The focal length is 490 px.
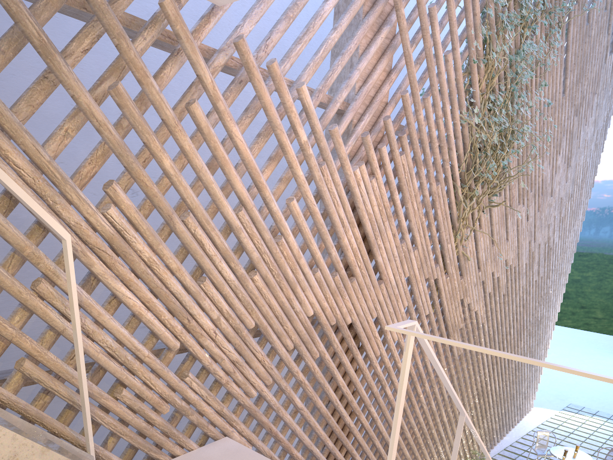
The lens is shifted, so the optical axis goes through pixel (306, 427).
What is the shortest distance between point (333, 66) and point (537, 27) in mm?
1929

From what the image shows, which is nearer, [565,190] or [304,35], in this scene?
[304,35]

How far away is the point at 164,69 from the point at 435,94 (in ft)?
4.66

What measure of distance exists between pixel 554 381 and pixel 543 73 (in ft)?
17.7

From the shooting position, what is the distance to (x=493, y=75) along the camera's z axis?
8.31 ft

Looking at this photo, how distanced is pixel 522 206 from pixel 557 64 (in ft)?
2.72

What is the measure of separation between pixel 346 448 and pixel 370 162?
1261mm

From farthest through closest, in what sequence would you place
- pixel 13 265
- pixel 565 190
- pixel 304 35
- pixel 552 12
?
pixel 565 190, pixel 552 12, pixel 304 35, pixel 13 265

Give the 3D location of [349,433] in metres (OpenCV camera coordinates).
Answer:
(0.22, 0.03, 2.57)

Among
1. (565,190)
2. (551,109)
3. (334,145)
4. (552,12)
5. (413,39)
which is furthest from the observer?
(565,190)

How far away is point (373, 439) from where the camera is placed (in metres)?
2.65

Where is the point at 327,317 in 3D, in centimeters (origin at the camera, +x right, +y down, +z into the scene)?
(8, -44, 196)

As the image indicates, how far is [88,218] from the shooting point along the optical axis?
3.56 feet

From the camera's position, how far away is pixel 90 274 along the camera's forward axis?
46.9 inches

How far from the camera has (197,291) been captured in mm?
1382

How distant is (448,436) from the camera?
12.4ft

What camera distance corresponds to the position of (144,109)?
117 centimetres

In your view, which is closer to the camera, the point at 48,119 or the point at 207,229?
the point at 207,229

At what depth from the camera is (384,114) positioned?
197 cm

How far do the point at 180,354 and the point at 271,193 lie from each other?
6.61ft

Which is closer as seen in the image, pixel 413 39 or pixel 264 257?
pixel 264 257

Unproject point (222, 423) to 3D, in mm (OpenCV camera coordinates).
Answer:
(-278, -14, 1625)

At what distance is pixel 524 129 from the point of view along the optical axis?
2.69m
